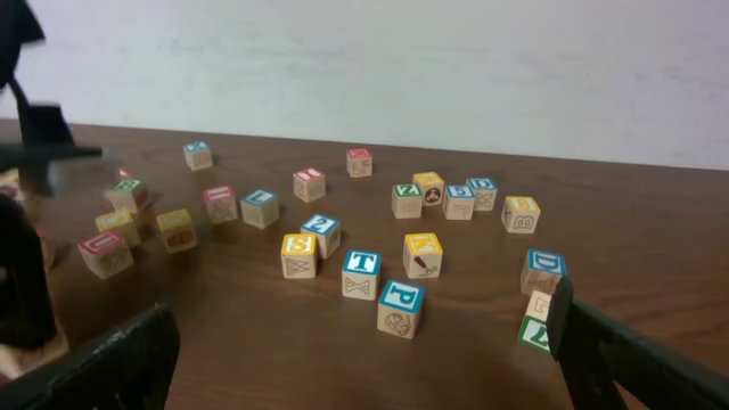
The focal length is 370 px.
> Which direction, right or left, is a sideways-moving arm going if it passes over the green-bordered cube near x=406, y=191 before the paler cube near x=259, y=203?
left
> From the camera's view, which of left or right makes the statement 'the paler cube near x=259, y=203 lies to the ___ of the green-bordered cube near x=406, y=191' true?
left
> If the block near x=401, y=300 and the green-bordered cube near x=406, y=191 were towed in a line straight toward the camera, would the green-bordered cube near x=406, y=191 be in front?
no
> If depth is the z coordinate along the optical axis, pointing away from the lens, is the depth of the green-bordered cube near x=406, y=191 higher than that of the block near x=401, y=300?
yes
